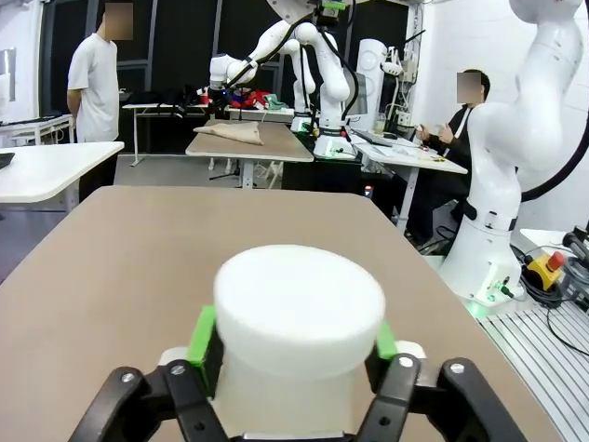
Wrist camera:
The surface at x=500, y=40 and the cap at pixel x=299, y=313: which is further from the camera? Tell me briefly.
The surface at x=500, y=40.
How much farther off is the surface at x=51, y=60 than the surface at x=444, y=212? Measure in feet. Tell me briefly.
by 4.2 feet
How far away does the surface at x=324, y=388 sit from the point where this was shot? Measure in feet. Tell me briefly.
Approximately 0.3 feet.
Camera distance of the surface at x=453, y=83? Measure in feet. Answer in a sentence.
That's 10.8 feet.
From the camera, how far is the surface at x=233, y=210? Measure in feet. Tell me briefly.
Around 1.9 feet.
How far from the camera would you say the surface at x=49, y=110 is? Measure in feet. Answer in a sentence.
The surface at x=49, y=110 sits about 13.4 feet away.
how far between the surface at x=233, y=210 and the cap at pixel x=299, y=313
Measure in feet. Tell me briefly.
Close to 1.7 feet.
